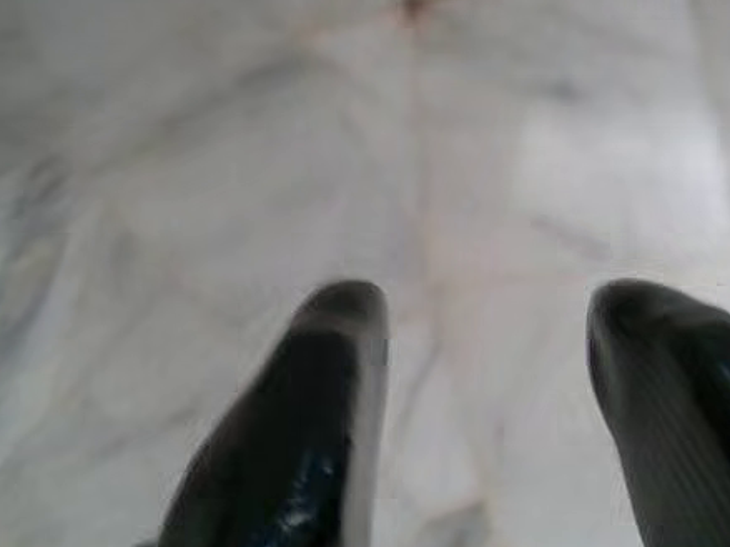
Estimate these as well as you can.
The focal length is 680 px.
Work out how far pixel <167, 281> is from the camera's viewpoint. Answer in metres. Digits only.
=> 0.838
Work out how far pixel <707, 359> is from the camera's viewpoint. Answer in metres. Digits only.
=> 0.066
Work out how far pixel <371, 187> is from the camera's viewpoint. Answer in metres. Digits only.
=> 0.832
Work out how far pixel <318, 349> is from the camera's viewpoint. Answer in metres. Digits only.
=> 0.070
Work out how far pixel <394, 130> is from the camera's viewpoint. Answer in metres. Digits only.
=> 0.847
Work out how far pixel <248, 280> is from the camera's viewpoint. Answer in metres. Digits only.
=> 0.824
